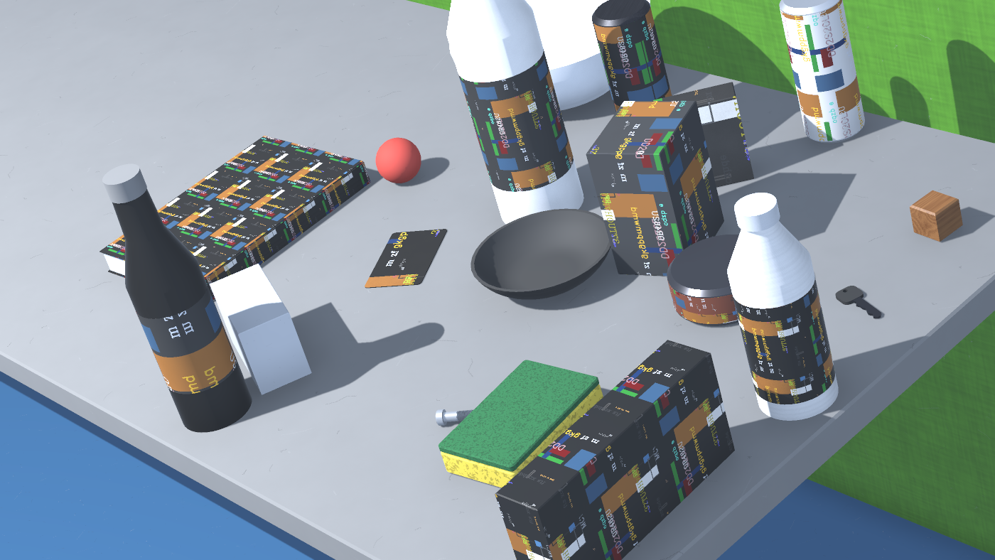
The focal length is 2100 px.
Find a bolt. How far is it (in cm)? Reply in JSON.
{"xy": [450, 416], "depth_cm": 162.6}
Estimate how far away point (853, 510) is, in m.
2.360
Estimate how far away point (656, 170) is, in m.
1.666
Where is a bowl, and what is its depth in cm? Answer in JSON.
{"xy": [541, 254], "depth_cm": 179.9}
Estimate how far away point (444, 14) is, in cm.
226.6
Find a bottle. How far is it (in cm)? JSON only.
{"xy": [780, 314], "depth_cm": 147.6}
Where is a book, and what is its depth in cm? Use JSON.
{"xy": [254, 205], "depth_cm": 196.3}
